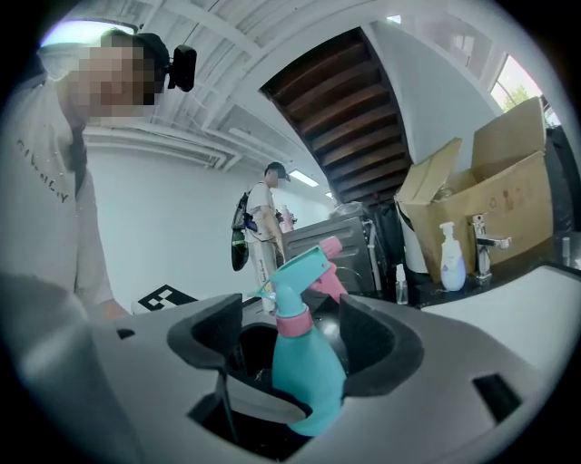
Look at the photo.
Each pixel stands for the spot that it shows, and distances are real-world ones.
line length the spot at pixel <289, 138> to the spot at pixel <250, 281>: 2.28 m
range the spot at pixel <351, 192> to the spot at pixel <210, 280>: 2.50 m
farther target (the spot at pixel <394, 236>, the spot at pixel <351, 192>): the spot at pixel <351, 192>
the spot at pixel <347, 145> z-depth: 1.57 m
foreground pick, the spot at pixel <250, 281> vs the spot at pixel <210, 280>: the spot at pixel <210, 280>
the spot at pixel <289, 138> depth estimate: 1.85 m
